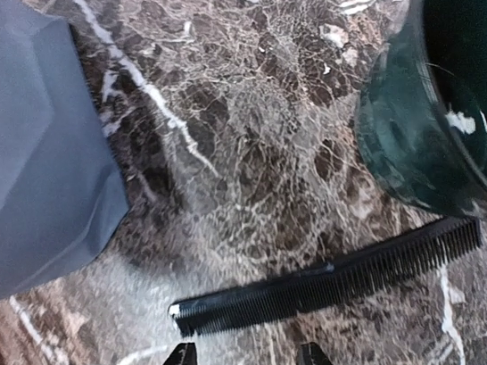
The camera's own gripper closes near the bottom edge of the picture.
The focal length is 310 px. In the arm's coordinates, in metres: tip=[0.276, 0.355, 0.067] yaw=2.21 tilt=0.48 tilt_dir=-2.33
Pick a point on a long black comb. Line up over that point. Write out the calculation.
Long black comb: pixel (393, 260)
Spot straight below the gripper: (256, 310)
Gap right in the picture ~ 0.069 m
Gap up in the picture ~ 0.024 m
Picture right, in the arm's axes = (cos(yaw), sin(yaw)) = (cos(2.21), sin(2.21)) = (-0.597, 0.803)
Picture up, in the arm's axes = (-sin(yaw), cos(yaw)) = (-0.803, -0.597)
Move = gap right * picture right + gap up * picture up = 0.069 * (-0.597, 0.803) + 0.024 * (-0.803, -0.597) = (-0.060, 0.041) m
Goal = tip + move = (0.276, 0.355) + (-0.060, 0.041) = (0.216, 0.396) m
Distance to move = sqrt((-0.060)**2 + 0.041**2) = 0.073 m
Lined up before the move (within 0.02 m)? 0.073 >= 0.02, so no
